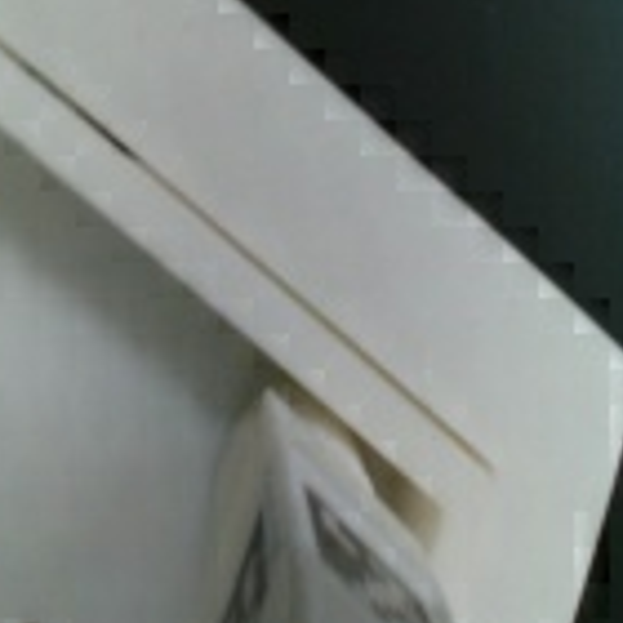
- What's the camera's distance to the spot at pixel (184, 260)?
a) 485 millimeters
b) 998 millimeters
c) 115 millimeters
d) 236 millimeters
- c) 115 millimeters
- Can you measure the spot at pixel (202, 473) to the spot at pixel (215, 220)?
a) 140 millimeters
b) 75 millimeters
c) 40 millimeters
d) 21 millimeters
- c) 40 millimeters
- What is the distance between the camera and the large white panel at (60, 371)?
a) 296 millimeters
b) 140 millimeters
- b) 140 millimeters
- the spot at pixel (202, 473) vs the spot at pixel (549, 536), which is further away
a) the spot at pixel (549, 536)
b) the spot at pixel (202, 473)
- b) the spot at pixel (202, 473)
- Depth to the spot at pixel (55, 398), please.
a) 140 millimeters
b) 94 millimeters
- a) 140 millimeters
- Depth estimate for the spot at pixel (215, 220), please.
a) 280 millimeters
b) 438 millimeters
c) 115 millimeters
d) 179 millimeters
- c) 115 millimeters
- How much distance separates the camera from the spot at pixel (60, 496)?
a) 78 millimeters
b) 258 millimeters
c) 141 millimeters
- c) 141 millimeters
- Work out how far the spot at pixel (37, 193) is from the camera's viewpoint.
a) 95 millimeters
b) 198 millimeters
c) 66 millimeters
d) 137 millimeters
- d) 137 millimeters
